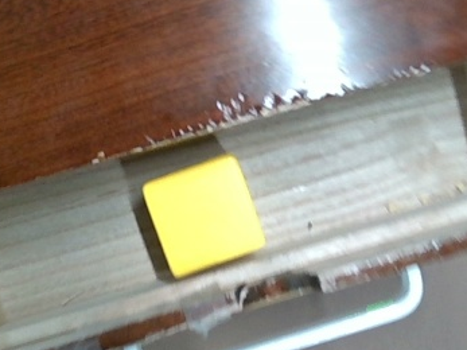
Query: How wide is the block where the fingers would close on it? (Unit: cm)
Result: approximately 5.0 centimetres
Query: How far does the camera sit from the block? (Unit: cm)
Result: approximately 25.8 centimetres
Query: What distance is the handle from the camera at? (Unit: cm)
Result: approximately 28.3 centimetres
